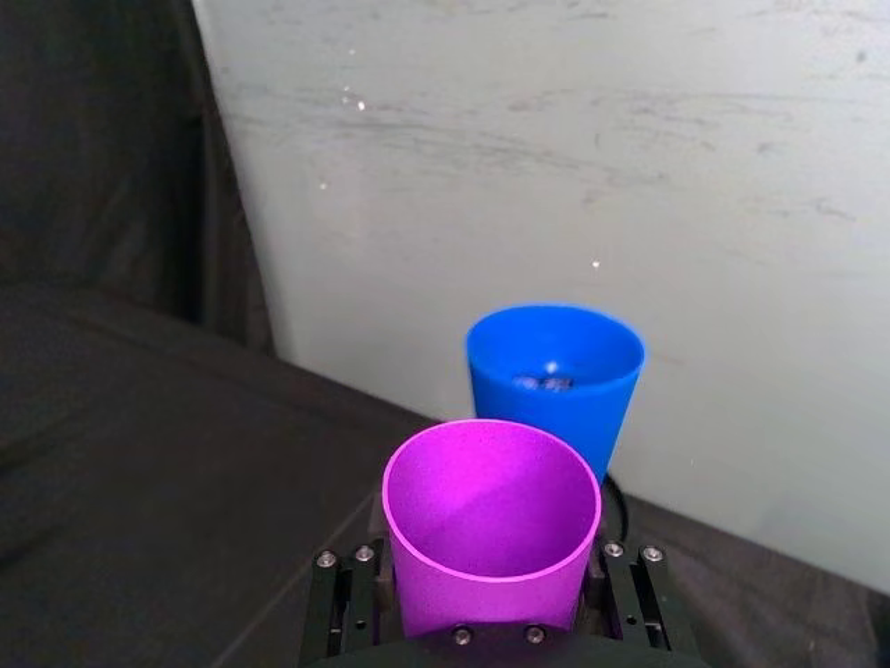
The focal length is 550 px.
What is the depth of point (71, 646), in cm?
27.9
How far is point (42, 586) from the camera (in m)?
0.31
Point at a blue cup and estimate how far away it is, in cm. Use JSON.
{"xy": [554, 368], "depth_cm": 22.6}
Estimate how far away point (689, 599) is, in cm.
29.3
